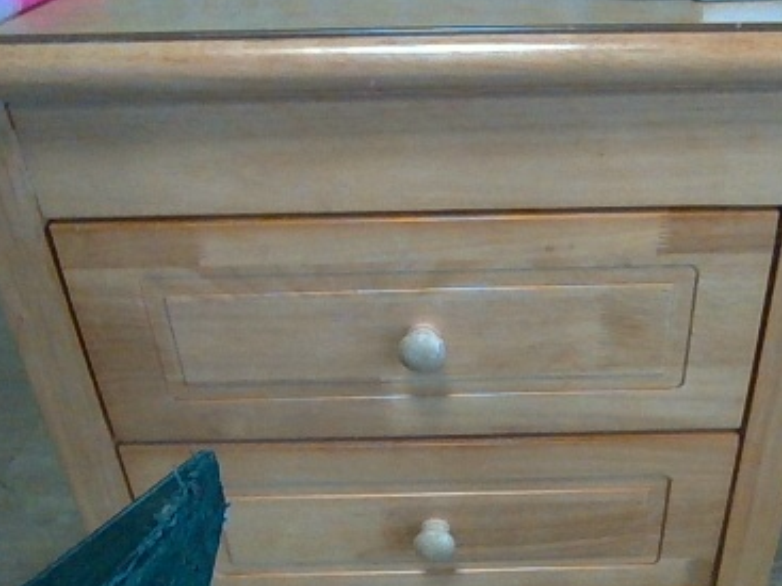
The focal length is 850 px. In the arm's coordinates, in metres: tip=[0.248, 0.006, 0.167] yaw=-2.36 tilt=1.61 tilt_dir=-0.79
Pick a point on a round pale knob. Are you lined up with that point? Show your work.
Round pale knob: at (420, 348)
Going straight down, the gripper lands: below the picture
Offset right in the picture ≈ -0.050 m
Offset up in the picture ≈ 0.305 m
Picture right, in the arm's axes = (cos(yaw), sin(yaw)) = (cos(-2.36), sin(-2.36)) = (-0.710, -0.704)
Picture up, in the arm's axes = (-sin(yaw), cos(yaw)) = (0.704, -0.710)
Move = offset right × picture right + offset up × picture up = -0.050 × (-0.710, -0.704) + 0.305 × (0.704, -0.710) = (0.250, -0.181) m
Target = tip + move = (0.248, 0.006) + (0.250, -0.181) = (0.498, -0.175) m
Distance to move = √(0.250² + (-0.181)²) = 0.309 m
Lined up (within 0.02 m)? 0.309 ≥ 0.02, so no
